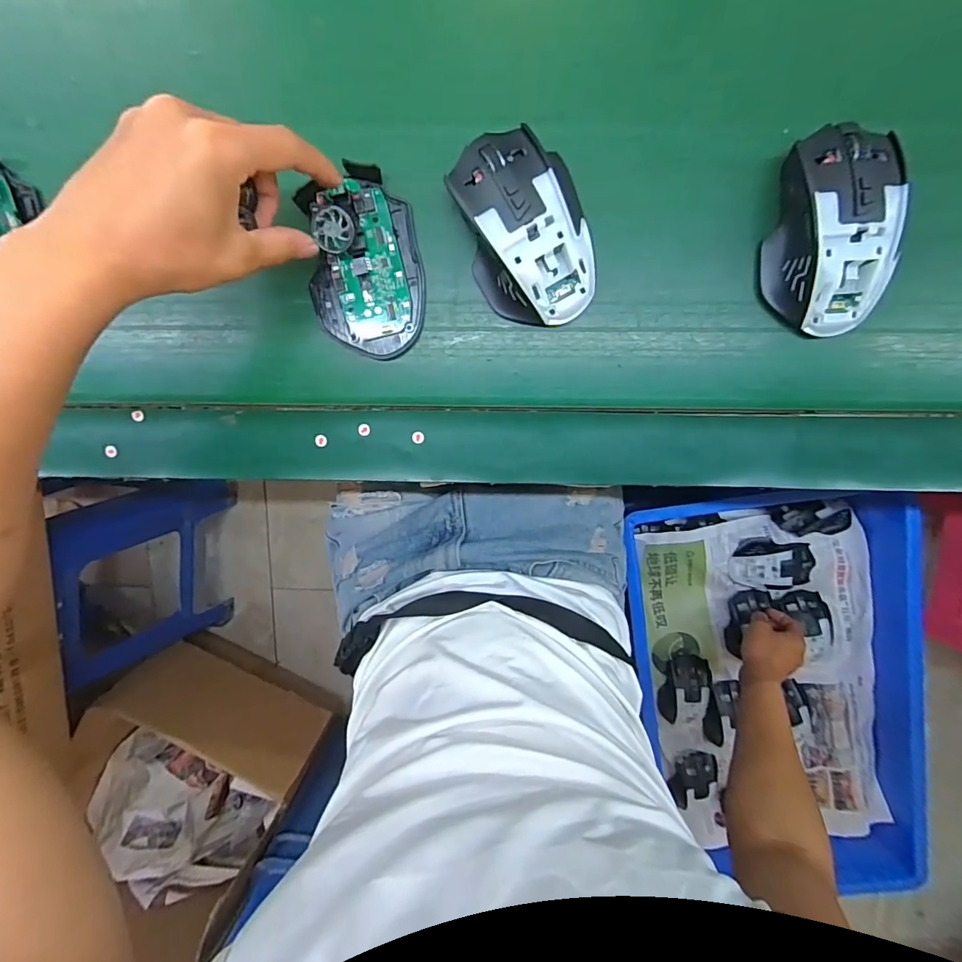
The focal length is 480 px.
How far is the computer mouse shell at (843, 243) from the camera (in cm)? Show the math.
Edge pixels: (862, 127), (807, 336)
Actual span ≈ 13.0 cm
Span in pixels = √((862 - 807)² + (336 - 127)²) = 216 px
Depth = focal length · actual span / span in pixels = 480 · 13.0 / 216 = 28.9 cm
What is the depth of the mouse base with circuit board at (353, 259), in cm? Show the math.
Edge pixels: (343, 159), (379, 360)
Actual span ≈ 13.2 cm
Span in pixels = √((379 - 343)² + (360 - 159)²) = 204 px
Depth = focal length · actual span / span in pixels = 480 · 13.2 / 204 = 31.1 cm
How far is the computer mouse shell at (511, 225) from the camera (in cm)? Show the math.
Edge pixels: (494, 133), (554, 326)
Actual span ≈ 12.5 cm
Span in pixels = √((554 - 494)² + (326 - 133)²) = 202 px
Depth = focal length · actual span / span in pixels = 480 · 12.5 / 202 = 29.7 cm
